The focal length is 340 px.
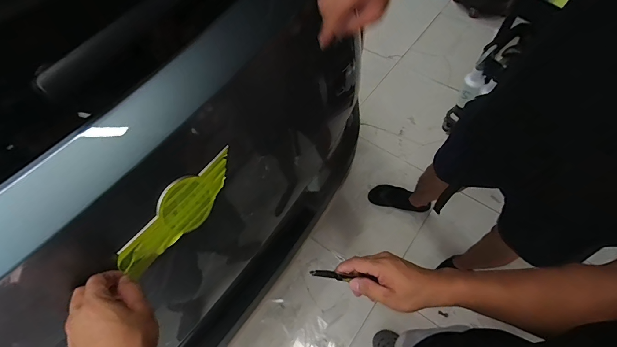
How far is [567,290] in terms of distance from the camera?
15.56 inches

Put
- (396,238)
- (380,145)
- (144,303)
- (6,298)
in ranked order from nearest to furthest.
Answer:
(144,303), (6,298), (396,238), (380,145)

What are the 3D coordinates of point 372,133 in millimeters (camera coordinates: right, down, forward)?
(318, -198, 1686)

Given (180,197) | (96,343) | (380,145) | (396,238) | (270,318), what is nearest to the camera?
(96,343)

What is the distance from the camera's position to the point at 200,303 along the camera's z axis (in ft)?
3.673

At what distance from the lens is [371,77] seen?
1909mm

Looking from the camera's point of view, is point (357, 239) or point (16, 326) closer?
point (16, 326)

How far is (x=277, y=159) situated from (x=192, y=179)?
0.610m

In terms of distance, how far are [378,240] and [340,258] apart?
0.610 ft

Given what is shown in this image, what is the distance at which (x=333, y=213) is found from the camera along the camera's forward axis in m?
1.487

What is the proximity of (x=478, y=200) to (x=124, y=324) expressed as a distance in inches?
58.24

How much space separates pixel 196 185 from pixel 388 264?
275 mm

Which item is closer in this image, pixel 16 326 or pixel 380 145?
pixel 16 326

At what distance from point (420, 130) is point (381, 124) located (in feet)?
0.636

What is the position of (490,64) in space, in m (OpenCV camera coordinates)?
(0.697, -0.417, 1.302)

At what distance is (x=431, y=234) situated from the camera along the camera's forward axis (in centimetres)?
146.0

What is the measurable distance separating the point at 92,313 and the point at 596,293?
538 millimetres

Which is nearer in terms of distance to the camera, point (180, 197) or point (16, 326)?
point (180, 197)

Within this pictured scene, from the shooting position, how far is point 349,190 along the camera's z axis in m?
1.543

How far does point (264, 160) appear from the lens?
1034 millimetres

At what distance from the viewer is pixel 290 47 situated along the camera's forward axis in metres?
0.890

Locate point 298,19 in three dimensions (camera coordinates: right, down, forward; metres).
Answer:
(-0.026, -0.382, 0.844)

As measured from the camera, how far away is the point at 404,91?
193.2 cm
